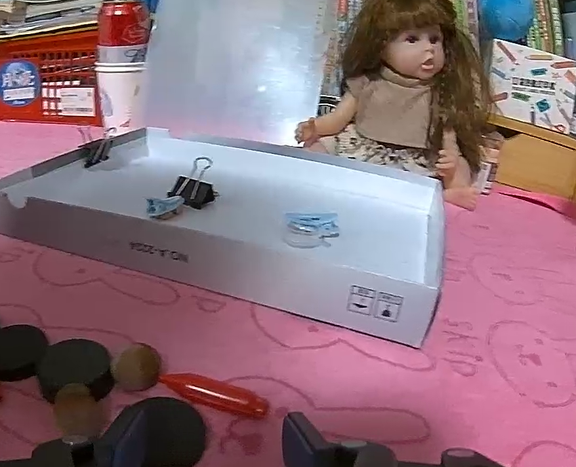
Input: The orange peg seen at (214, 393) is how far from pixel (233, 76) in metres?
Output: 0.46
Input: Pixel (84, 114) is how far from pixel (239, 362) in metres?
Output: 0.57
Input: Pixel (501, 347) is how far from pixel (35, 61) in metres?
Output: 0.72
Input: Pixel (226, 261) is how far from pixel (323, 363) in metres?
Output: 0.07
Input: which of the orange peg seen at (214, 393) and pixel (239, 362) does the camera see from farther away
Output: pixel (239, 362)
